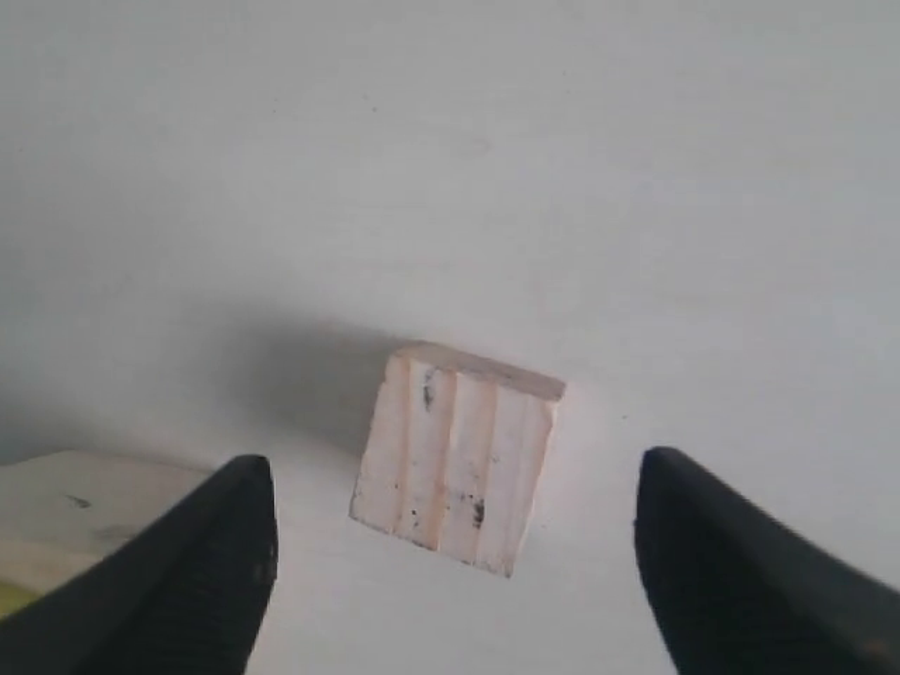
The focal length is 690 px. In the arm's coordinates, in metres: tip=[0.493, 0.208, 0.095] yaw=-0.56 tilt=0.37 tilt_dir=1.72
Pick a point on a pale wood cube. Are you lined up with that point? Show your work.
Pale wood cube: pixel (452, 467)
Going straight down, the gripper lands at: (510, 416)
Error right in the picture: about -0.015 m
Error up in the picture: about -0.015 m
Picture right, in the arm's axes = (cos(yaw), sin(yaw)) = (cos(-0.56), sin(-0.56)) = (0.847, -0.531)
Picture up, in the arm's axes = (-sin(yaw), cos(yaw)) = (0.531, 0.847)
Move = error right * picture right + error up * picture up = -0.015 * (0.847, -0.531) + (-0.015) * (0.531, 0.847) = (-0.021, -0.005) m
Goal = tip + move = (0.493, 0.208) + (-0.021, -0.005) = (0.472, 0.203) m
Length of the move = sqrt((-0.021)^2 + (-0.005)^2) = 0.022 m
Lined up (within 0.02 m)? 0.022 >= 0.02, so no
